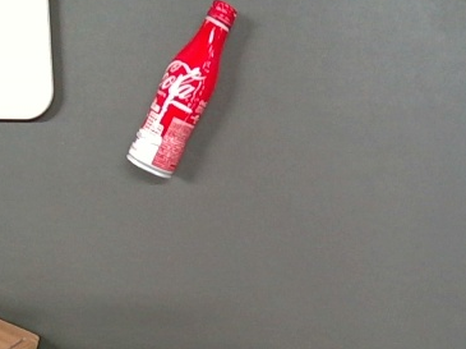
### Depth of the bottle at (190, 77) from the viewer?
Roughly 0.490 m from the viewpoint.

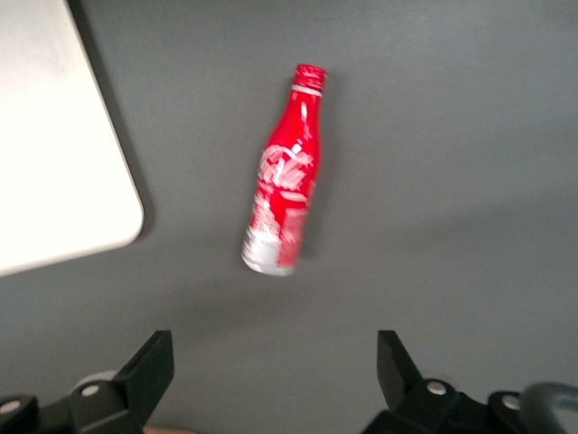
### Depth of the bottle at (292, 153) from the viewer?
Roughly 0.294 m from the viewpoint.

